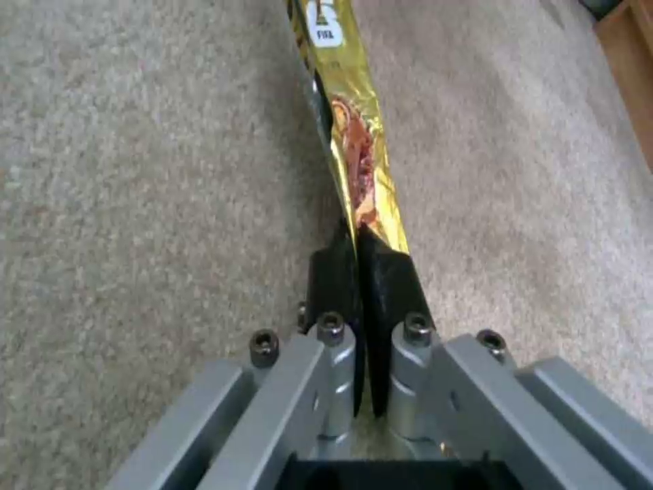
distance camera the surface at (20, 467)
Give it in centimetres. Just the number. 8.9
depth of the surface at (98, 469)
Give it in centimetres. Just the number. 9.6
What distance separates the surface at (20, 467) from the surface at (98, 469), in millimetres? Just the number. 18
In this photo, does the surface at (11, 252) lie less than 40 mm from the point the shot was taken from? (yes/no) No
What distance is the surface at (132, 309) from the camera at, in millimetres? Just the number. 112
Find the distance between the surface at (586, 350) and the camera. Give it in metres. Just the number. 0.253
